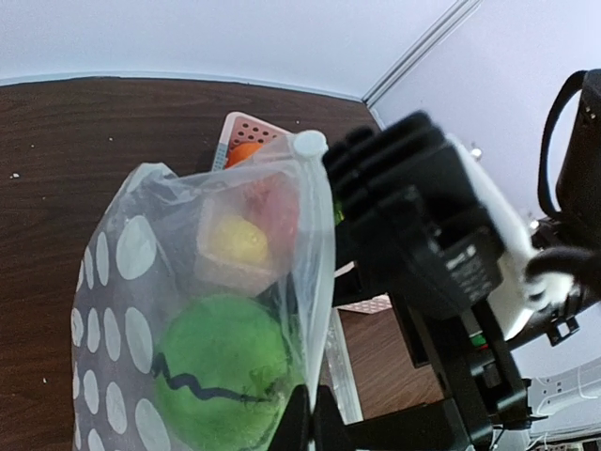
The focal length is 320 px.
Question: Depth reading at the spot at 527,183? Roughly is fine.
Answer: 55 cm.

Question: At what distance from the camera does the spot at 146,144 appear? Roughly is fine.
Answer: 38 cm.

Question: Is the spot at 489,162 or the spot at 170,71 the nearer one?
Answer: The spot at 170,71.

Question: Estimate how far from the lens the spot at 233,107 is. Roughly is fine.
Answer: 50 cm.

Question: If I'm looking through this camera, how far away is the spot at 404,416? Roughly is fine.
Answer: 10 cm.

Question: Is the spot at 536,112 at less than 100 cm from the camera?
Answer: Yes.

